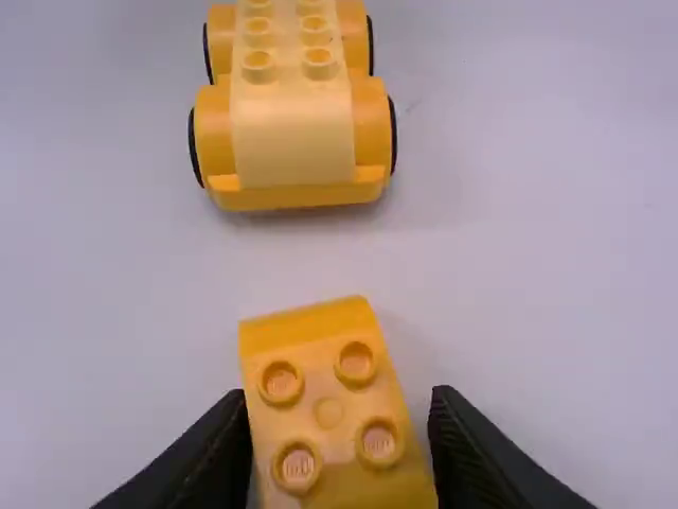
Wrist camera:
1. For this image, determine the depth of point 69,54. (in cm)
around 18.6 cm
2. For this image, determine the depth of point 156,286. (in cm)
around 12.3 cm
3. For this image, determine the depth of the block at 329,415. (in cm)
around 8.5 cm
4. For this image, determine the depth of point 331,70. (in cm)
around 11.7 cm
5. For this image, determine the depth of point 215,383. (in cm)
around 10.8 cm
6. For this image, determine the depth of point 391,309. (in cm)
around 12.0 cm
